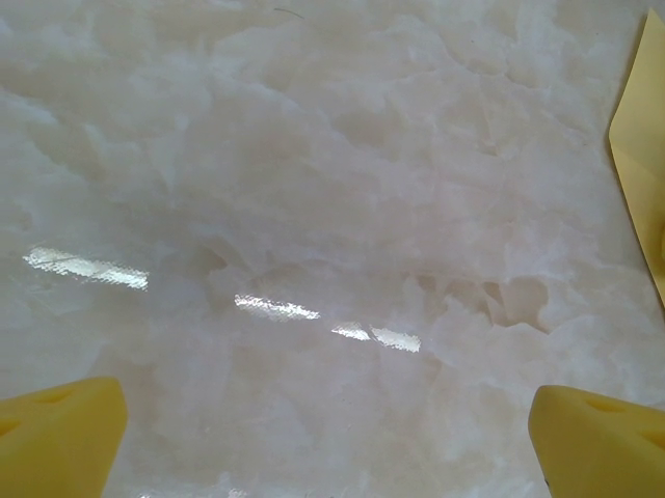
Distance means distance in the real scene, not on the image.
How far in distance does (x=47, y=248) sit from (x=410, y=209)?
146 millimetres

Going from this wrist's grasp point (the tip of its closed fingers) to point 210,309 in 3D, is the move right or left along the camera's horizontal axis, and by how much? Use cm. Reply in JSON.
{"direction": "left", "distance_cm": 4.6}

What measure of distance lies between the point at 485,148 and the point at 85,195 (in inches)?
7.05

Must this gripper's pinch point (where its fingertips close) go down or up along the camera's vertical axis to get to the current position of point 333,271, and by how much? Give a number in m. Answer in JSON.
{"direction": "up", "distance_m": 0.026}

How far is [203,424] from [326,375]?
5.2 centimetres

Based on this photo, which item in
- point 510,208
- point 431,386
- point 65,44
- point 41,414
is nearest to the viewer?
point 41,414

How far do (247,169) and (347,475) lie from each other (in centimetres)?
13.4

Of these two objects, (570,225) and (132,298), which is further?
(570,225)

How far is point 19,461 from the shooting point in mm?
64

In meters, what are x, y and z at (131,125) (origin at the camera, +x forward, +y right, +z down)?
(0.155, -0.074, -0.049)

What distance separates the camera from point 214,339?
6.24 inches

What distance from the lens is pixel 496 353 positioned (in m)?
0.20

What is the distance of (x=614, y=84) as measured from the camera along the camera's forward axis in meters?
0.23

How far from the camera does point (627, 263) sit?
0.23 m

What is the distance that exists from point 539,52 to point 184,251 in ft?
0.69

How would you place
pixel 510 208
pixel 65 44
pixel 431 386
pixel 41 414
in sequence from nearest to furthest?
pixel 41 414, pixel 65 44, pixel 431 386, pixel 510 208

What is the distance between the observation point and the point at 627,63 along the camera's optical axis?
24.0 cm

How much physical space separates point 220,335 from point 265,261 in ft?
0.11

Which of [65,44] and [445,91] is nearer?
[65,44]

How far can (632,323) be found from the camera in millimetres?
225

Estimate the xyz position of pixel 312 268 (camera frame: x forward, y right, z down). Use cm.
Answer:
(17.2, -0.6, 0.7)

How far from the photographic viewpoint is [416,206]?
189mm

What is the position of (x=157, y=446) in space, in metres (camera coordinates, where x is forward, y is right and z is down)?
(0.150, -0.062, 0.072)

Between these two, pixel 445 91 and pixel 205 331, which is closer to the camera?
pixel 205 331

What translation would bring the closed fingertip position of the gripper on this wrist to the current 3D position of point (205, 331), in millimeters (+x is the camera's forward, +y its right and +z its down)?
(64, -47, -4)

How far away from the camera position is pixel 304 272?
17.1cm

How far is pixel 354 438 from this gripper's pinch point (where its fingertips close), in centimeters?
9.1
